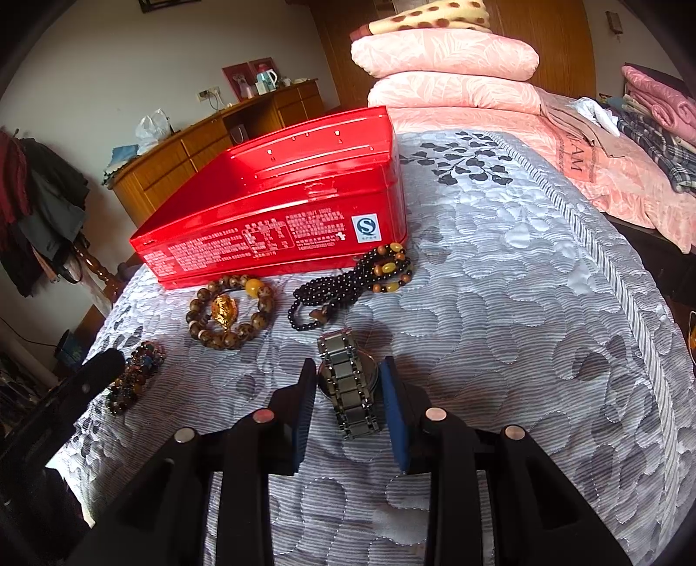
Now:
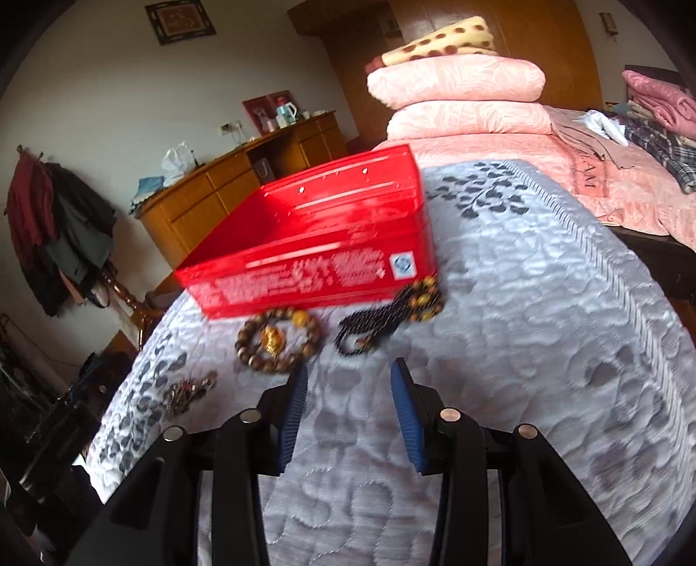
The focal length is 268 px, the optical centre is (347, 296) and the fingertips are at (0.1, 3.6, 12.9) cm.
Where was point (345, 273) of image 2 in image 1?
[301, 235]
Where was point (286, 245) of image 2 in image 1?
[238, 205]
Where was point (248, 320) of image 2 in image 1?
[201, 289]
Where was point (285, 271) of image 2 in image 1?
[237, 234]
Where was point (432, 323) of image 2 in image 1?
[398, 294]
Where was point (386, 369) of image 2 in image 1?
[343, 346]
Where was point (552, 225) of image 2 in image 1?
[538, 198]
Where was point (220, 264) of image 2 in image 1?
[173, 229]
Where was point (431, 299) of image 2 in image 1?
[397, 268]
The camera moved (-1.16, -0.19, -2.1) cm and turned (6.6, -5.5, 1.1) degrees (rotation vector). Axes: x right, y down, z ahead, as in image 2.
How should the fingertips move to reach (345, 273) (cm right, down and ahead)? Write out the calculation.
Match in image 1: (301, 235)
Lens distortion: small
Corrected for the turn = (301, 235) rotated by (-6.6, 5.5, -1.1) degrees = (327, 268)
Parallax in x = 327 - 345 = -18 px
Pixels from centre = 327 - 347 = -20 px
Depth = (focal length * move right - pixels from centre * move ahead) / parallax = (268 * (-1.16) - (-20) * (-2.1)) / (-18) = (-310.88 - 42) / (-18) = -352.88 / (-18) = 19.6 cm
Right of the camera = (x - centre x) * depth / focal length = (345 - 347) * 19.6 / 268 = -0.1 cm
Down from the camera = (y - centre y) * depth / focal length = (273 - 296) * 19.6 / 268 = -1.7 cm
From the fingertips = (right, down, depth) - fingertips = (-0.1, -1.7, 19.6) - (0.1, 3.6, 12.9) = (-0.2, -5.3, 6.7) cm
Between the fingers? no
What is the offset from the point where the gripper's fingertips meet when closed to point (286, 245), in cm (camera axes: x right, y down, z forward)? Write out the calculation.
Match in image 1: (238, 205)
Lens distortion: too large to triangulate
Depth by eye ~ 18.3 cm
Right of the camera ~ -4.4 cm
Down from the camera ~ -3.6 cm
From the fingertips = (right, down, depth) - fingertips = (-4.4, -3.6, 18.3) - (0.1, 3.6, 12.9) = (-4.5, -7.2, 5.4) cm
Between the fingers? no
